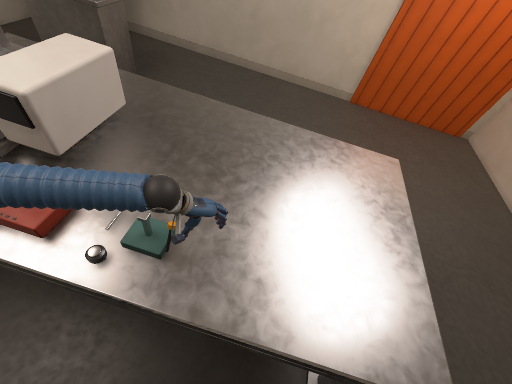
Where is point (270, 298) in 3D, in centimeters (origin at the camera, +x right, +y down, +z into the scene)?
(4.9, 35.6, 79.9)

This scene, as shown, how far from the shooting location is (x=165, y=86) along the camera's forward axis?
1.48 meters

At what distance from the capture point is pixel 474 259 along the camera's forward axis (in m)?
2.21

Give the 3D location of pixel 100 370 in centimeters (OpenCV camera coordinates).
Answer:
(-80.4, 92.3, 123.4)

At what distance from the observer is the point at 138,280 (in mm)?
753

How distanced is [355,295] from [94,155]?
119.5 centimetres

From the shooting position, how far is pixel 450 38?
2913mm

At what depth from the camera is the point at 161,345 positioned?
53.12 inches

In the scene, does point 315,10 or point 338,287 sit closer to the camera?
point 338,287

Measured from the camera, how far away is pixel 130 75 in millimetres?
1476

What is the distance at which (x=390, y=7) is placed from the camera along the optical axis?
2.89 meters

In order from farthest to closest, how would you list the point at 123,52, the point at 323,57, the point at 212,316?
the point at 323,57
the point at 123,52
the point at 212,316

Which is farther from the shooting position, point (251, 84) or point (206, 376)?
point (251, 84)

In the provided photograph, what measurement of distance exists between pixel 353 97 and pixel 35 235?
3998 millimetres

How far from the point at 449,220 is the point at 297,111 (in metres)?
2.16

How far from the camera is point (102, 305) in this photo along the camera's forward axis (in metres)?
1.41

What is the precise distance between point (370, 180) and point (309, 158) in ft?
1.15

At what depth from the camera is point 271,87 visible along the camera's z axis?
3556 millimetres

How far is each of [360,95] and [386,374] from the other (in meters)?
3.73

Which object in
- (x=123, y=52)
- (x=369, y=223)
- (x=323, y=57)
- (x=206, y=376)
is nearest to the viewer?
(x=369, y=223)

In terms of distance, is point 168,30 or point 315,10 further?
point 168,30

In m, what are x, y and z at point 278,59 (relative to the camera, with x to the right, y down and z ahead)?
(0.341, -2.005, 3.613)

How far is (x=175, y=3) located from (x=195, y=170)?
11.783ft
